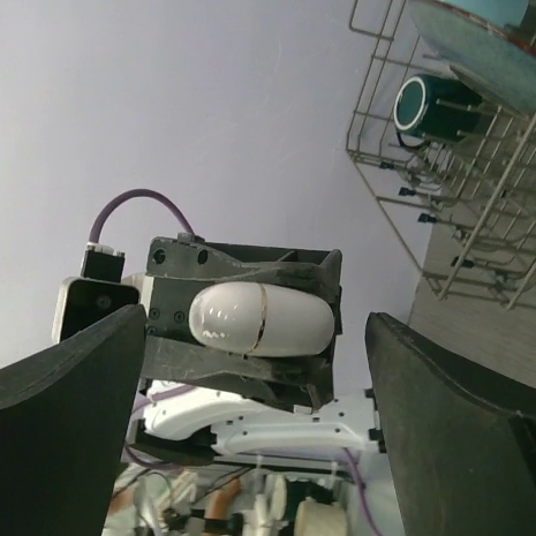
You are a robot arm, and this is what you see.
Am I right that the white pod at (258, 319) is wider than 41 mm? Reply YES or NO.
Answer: NO
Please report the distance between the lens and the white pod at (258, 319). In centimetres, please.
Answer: approximately 13.7 cm
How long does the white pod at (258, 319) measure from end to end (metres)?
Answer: approximately 0.048 m
